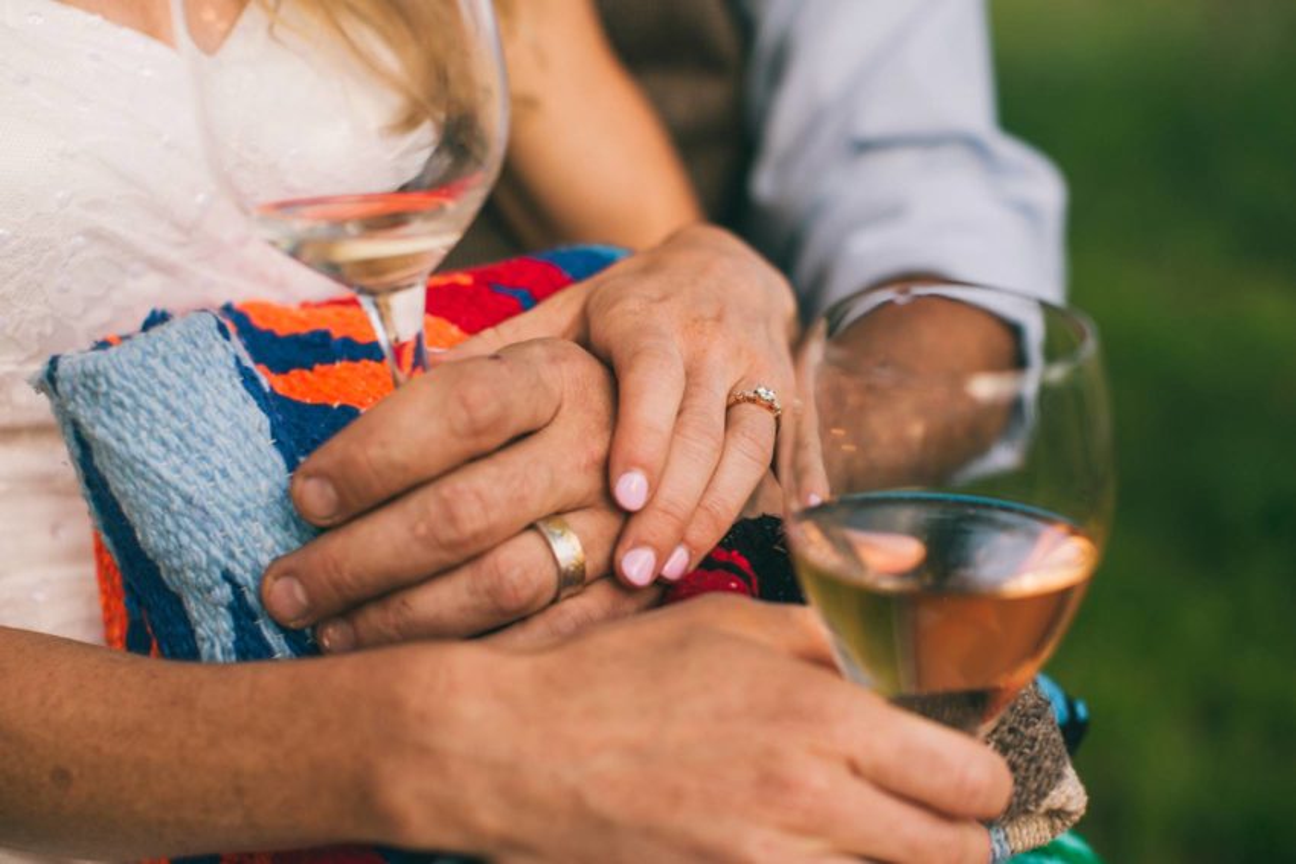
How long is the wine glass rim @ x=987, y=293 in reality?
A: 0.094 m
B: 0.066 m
B
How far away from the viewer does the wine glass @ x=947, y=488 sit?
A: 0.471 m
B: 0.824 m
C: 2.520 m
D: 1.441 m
A
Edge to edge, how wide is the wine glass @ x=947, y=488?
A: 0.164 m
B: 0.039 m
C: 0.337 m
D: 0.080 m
D
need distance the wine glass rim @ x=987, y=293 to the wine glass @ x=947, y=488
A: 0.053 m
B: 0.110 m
A
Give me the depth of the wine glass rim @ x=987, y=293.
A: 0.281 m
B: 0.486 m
B
